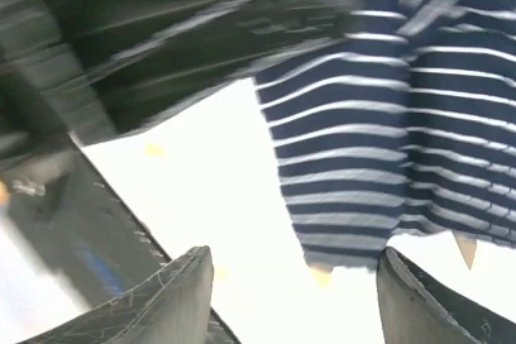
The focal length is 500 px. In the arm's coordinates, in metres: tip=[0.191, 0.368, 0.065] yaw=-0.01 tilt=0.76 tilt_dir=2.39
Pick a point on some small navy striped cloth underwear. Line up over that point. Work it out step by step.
Small navy striped cloth underwear: at (428, 124)
Spot straight below the gripper: (319, 236)
Offset right in the image ~ 0.028 m
Offset up in the image ~ 0.037 m
Image right, in the arm's axes = (cos(yaw), sin(yaw)) = (cos(-0.01), sin(-0.01)) = (1.000, -0.010)
Image up, in the arm's axes = (-sin(yaw), cos(yaw)) = (0.010, 1.000)
Move = offset right * image right + offset up * image up = 0.028 * (1.000, -0.010) + 0.037 * (0.010, 1.000) = (0.028, 0.037) m
Goal = tip + move = (0.191, 0.368) + (0.028, 0.037) = (0.219, 0.405) m
Distance to move = sqrt(0.028**2 + 0.037**2) = 0.046 m
Lined up before the move (within 0.02 m)? 0.046 >= 0.02, so no
